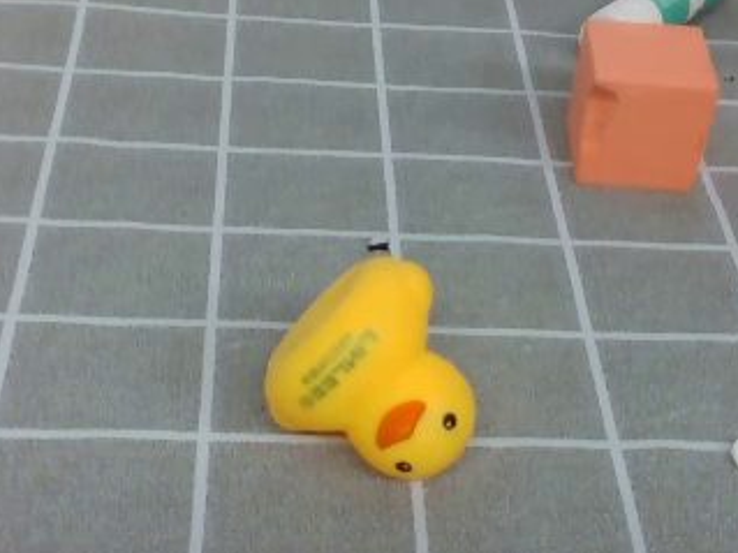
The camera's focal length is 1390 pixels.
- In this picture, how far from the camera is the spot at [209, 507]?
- 31.9 centimeters.
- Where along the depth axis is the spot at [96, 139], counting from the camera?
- 43.4 centimeters.
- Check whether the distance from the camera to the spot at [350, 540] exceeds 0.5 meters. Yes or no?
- No.
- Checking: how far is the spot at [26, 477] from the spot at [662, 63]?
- 22.3 centimeters.
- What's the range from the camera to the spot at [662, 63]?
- 42.1 centimeters.
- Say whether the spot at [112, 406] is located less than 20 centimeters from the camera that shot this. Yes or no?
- No.
